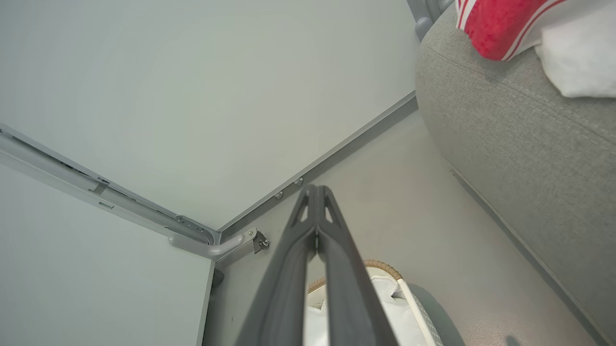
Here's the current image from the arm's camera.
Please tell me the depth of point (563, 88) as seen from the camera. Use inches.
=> 6.3 inches, roughly.
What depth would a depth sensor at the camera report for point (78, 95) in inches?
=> Estimated at 21.4 inches.
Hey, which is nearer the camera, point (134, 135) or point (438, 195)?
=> Point (438, 195), it seems.
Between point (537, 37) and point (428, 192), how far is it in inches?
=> Roughly 15.8 inches in a straight line.
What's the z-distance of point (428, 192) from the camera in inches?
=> Roughly 21.4 inches.
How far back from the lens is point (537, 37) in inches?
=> Close to 7.2 inches.
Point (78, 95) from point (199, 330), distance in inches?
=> 27.3 inches
